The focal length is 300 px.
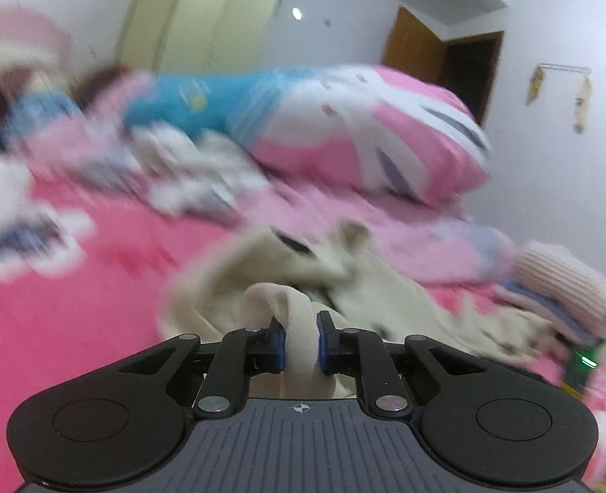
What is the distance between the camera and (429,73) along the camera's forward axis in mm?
2242

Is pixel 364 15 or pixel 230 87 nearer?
pixel 230 87

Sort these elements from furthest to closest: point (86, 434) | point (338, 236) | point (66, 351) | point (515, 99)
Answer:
point (515, 99), point (338, 236), point (66, 351), point (86, 434)

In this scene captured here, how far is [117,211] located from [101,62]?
5.258 ft

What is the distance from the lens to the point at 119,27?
1306 mm

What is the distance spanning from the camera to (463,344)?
1.235 ft

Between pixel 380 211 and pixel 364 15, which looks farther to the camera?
pixel 364 15

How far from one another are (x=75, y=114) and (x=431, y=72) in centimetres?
271.8

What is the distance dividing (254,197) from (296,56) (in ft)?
6.850

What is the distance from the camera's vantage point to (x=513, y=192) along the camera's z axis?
1.577m

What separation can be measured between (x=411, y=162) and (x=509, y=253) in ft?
1.372

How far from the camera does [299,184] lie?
73.3cm

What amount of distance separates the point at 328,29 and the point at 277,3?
0.598 m

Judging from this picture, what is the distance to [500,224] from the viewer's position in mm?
1668

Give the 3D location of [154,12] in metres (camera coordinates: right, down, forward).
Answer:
(-0.995, -1.556, 1.362)

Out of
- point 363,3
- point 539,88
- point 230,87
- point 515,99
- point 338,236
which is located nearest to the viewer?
point 338,236

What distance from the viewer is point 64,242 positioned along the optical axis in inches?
13.95

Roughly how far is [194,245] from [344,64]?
2.368 metres

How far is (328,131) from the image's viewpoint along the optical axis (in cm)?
65.8

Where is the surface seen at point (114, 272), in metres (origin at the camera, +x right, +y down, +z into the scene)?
(-0.252, 0.035, 0.345)

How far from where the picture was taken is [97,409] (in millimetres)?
50

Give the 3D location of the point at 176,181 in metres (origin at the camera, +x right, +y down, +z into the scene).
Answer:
(-0.263, -0.135, 0.580)

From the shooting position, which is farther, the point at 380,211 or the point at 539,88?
the point at 539,88
